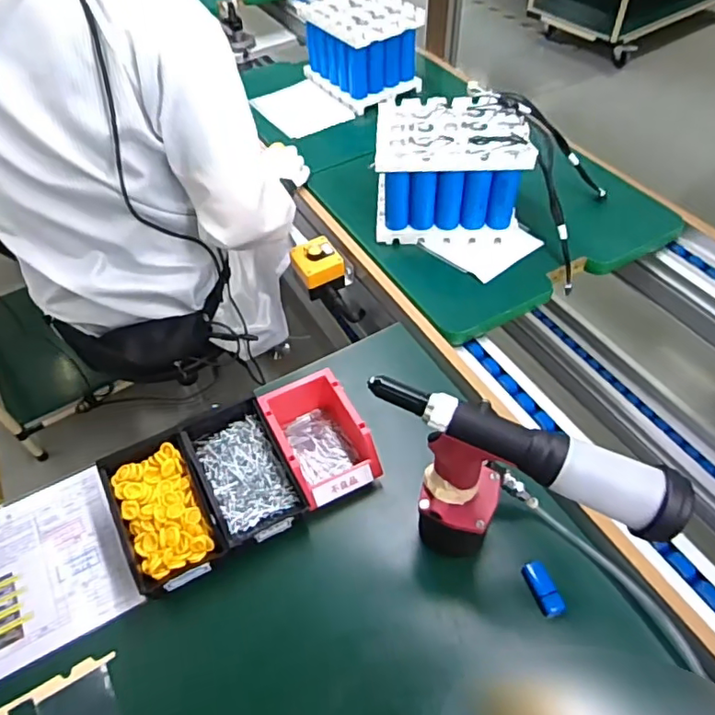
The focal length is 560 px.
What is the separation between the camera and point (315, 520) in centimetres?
69.7

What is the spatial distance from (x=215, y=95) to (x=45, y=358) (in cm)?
115.4

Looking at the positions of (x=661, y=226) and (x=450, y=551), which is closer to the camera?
(x=450, y=551)

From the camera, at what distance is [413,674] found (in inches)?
23.87

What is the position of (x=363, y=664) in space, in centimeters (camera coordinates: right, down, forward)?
(0.6, 34.4, 60.8)

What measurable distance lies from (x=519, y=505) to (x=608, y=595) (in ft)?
0.434

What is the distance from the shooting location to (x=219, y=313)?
3.302 ft

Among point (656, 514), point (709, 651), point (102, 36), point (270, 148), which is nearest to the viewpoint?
point (656, 514)

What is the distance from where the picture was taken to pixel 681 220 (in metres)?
0.963

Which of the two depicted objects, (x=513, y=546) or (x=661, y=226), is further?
(x=661, y=226)

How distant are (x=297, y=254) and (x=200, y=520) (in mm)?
485

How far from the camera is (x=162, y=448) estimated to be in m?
0.686

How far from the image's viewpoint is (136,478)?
2.189 feet

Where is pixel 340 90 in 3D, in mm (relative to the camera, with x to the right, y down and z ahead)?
(-39, -601, 1280)

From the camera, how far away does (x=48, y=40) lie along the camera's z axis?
65.7cm

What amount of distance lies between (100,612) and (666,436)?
1065mm

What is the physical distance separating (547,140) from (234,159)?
1.586 ft

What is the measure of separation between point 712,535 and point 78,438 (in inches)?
65.15

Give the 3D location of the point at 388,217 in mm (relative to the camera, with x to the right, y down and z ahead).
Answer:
(51, -232, 936)

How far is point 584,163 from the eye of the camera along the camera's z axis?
3.276 feet

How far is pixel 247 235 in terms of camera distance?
0.788 meters

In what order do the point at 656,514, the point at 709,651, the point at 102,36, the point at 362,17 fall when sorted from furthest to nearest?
the point at 362,17 → the point at 102,36 → the point at 709,651 → the point at 656,514
